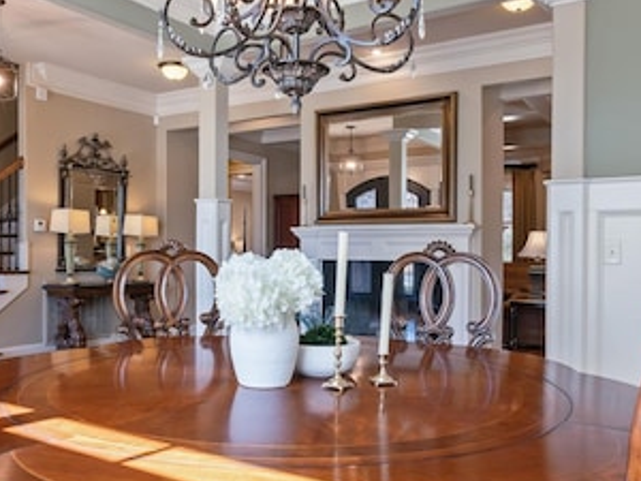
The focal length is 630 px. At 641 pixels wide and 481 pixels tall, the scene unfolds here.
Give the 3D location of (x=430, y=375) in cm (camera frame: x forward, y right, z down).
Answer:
(169, 29, 36)

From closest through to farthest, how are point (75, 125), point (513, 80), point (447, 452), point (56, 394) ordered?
point (447, 452) < point (56, 394) < point (513, 80) < point (75, 125)

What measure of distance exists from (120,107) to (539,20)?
13.5 ft

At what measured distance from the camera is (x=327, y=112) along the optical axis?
5645 millimetres

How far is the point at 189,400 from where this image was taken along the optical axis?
1317mm

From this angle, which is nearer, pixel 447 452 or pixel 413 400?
pixel 447 452

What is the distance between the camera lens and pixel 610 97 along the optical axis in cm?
305

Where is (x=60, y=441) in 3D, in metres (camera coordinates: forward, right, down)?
(1.03, -0.44, 0.34)

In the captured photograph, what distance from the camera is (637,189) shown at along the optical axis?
2950mm

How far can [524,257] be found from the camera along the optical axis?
7240mm

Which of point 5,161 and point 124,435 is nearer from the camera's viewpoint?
point 124,435

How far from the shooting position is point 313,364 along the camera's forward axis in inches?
62.1

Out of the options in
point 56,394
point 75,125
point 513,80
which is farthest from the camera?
point 75,125

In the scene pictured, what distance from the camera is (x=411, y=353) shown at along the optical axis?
203cm

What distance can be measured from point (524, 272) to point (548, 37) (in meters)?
3.50

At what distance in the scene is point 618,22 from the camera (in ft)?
9.96

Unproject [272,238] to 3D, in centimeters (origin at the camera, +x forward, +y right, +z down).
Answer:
(950, -75, -3)

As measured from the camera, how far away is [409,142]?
535 centimetres

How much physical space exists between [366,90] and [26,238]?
11.0 ft

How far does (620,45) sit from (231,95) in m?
3.90

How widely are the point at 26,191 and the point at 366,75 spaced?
3.23 m

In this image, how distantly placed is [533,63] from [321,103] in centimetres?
179

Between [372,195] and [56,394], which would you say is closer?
[56,394]
